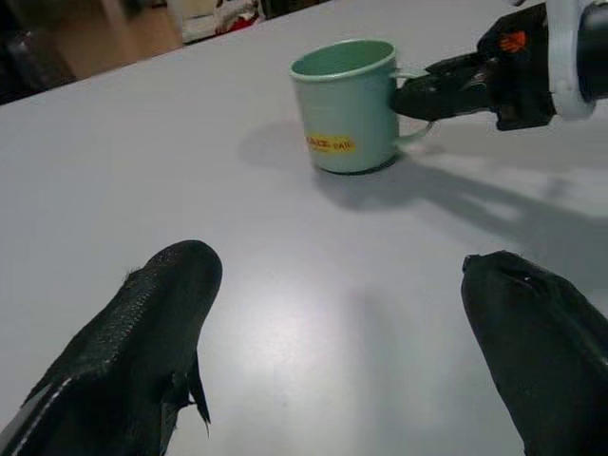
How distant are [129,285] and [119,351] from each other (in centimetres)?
2.0

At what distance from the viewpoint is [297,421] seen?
178 mm

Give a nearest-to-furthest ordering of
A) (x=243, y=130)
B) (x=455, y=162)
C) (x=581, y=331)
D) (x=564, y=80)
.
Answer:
1. (x=581, y=331)
2. (x=564, y=80)
3. (x=455, y=162)
4. (x=243, y=130)

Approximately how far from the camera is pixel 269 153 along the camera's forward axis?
34.9cm

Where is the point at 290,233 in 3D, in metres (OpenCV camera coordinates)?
(-0.010, 0.003, 0.271)

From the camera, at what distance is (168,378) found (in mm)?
70

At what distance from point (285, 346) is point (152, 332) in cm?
15.0

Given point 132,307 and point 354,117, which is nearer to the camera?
point 132,307

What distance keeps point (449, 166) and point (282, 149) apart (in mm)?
144

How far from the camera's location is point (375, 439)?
168 mm

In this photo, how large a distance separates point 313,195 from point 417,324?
13.2cm

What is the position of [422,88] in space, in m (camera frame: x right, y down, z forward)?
(0.074, -0.088, 0.241)

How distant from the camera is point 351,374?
190mm

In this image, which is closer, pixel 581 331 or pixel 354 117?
pixel 581 331

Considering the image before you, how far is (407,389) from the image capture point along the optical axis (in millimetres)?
181

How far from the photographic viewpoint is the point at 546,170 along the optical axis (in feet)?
0.890

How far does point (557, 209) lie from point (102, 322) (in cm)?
26.8

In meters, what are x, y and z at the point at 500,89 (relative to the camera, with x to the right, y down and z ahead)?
(0.104, -0.074, 0.204)

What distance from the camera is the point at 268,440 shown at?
0.568ft

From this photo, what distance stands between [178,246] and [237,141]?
0.965 ft

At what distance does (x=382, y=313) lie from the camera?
21.3 cm

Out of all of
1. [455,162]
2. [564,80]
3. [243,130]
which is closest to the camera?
[564,80]

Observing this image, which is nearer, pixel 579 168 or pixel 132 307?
pixel 132 307
